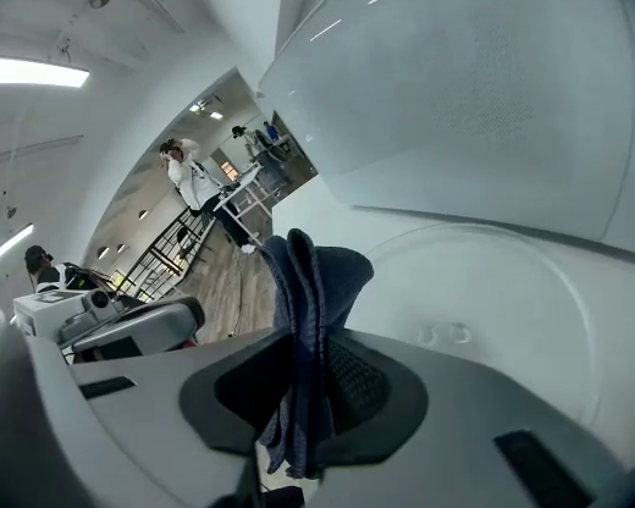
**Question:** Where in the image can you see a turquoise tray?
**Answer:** Not in view

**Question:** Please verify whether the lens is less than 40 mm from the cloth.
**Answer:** No

